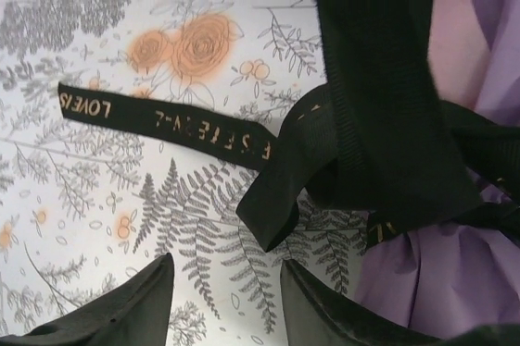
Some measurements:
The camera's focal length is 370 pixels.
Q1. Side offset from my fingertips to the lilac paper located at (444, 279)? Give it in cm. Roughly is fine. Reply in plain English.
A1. The lateral offset of the lilac paper located at (444, 279) from the gripper fingertips is 7 cm right.

